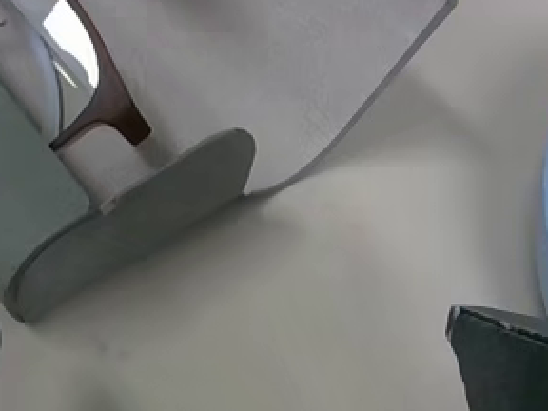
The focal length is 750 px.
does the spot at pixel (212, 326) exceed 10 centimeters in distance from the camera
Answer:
yes
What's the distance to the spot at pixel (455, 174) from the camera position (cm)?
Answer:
19.8
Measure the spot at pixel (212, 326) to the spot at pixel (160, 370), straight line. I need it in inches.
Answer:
0.6
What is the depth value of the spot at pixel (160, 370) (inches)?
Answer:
5.5
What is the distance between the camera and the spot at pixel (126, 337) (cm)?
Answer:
14.2
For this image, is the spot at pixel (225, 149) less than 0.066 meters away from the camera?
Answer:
no
